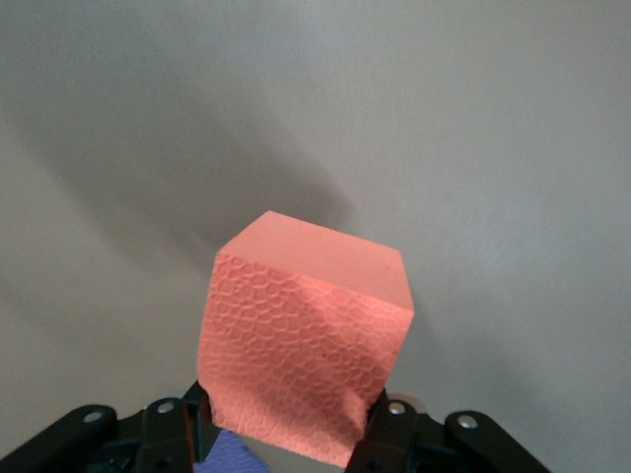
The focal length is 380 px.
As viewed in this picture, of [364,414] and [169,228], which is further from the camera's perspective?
[169,228]

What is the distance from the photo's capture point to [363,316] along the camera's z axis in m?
0.106

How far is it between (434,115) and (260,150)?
94 mm

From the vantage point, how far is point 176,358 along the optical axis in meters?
0.250

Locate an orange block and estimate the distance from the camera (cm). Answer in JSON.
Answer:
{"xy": [301, 339], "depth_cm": 10.9}

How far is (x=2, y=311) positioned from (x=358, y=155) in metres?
0.254

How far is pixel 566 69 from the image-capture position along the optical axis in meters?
0.188

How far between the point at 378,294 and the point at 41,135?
0.223m

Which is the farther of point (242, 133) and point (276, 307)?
point (242, 133)

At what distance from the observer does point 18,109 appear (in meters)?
0.217

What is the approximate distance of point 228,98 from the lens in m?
0.205

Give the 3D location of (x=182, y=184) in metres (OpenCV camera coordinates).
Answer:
(-0.078, -0.032, 0.220)

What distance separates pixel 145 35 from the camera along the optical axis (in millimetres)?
201

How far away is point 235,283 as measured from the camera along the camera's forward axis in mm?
107

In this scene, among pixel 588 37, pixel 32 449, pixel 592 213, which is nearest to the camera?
pixel 32 449

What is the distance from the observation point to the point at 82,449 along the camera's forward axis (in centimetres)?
9.6

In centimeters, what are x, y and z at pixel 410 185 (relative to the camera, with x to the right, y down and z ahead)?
(5.0, -3.0, 20.9)

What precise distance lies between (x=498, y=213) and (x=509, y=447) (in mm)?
140
